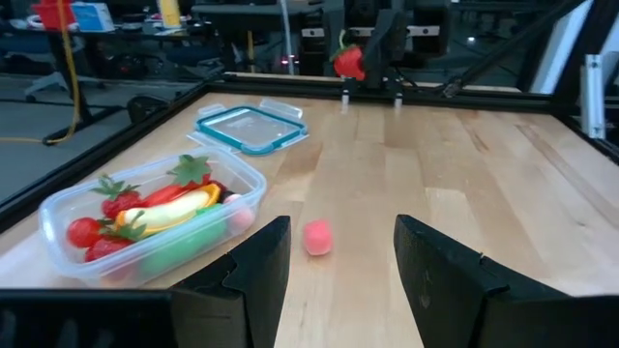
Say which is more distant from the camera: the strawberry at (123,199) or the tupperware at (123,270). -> strawberry
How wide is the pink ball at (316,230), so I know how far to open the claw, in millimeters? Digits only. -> 24
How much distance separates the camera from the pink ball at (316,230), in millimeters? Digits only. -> 284
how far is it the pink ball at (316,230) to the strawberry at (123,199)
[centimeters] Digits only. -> 17.7
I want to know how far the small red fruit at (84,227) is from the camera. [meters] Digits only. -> 0.253
